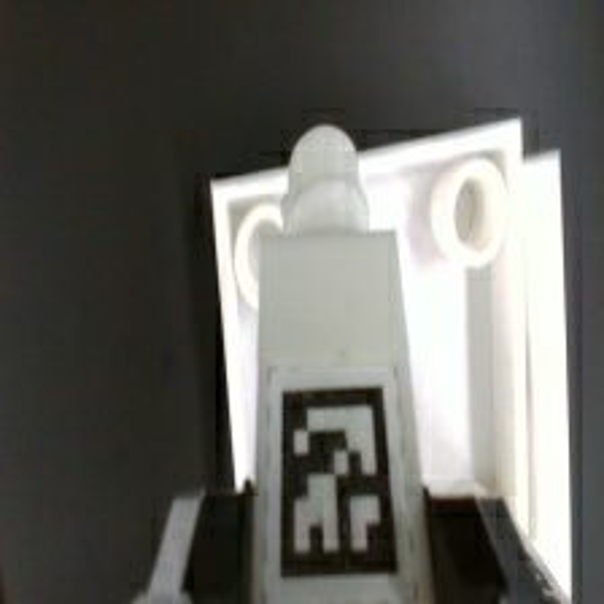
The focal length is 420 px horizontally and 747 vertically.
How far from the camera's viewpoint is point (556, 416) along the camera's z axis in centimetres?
25.3

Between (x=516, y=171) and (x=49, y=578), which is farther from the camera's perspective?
(x=49, y=578)

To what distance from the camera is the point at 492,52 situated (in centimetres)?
25.0

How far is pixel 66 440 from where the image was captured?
10.01 inches

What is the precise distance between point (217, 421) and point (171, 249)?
6.4cm

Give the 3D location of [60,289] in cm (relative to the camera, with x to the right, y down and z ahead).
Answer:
(-14.1, -0.2, 24.6)

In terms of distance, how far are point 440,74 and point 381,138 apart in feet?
0.132

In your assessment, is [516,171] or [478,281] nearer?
[516,171]

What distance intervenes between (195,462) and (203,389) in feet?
0.087

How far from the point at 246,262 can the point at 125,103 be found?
86 mm

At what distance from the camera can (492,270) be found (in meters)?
0.256

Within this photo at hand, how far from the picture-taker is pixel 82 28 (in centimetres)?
23.5

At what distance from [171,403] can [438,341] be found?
0.164 m

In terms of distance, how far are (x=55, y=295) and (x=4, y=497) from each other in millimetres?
78

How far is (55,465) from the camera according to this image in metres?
0.255

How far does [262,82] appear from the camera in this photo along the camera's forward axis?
0.799 feet

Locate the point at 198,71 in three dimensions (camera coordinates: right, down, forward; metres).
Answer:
(-0.061, -0.072, 0.241)

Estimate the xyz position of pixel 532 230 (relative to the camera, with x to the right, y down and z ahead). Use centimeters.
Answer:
(12.8, -2.1, 24.2)

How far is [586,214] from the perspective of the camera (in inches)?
10.34

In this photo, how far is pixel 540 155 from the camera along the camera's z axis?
25.7 centimetres
